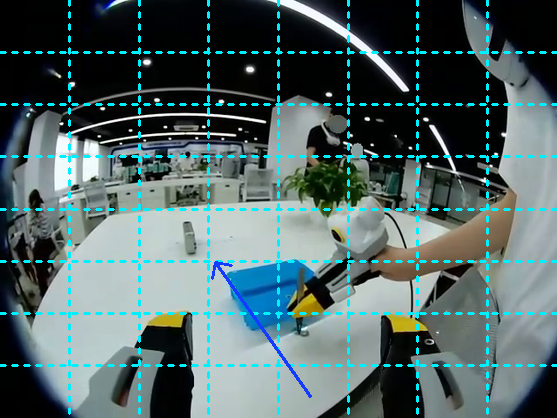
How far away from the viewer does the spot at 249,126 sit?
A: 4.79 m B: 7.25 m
A
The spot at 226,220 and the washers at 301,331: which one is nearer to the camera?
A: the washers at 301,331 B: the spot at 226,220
A
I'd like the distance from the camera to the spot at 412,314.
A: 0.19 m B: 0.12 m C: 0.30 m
C
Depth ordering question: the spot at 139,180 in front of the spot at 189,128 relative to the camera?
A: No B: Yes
B
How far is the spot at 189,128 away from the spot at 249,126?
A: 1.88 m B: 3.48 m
A
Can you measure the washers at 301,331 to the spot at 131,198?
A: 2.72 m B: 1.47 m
A
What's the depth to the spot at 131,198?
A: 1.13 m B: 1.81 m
B
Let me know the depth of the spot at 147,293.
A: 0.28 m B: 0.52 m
A
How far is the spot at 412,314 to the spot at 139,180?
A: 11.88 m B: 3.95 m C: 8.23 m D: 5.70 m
D
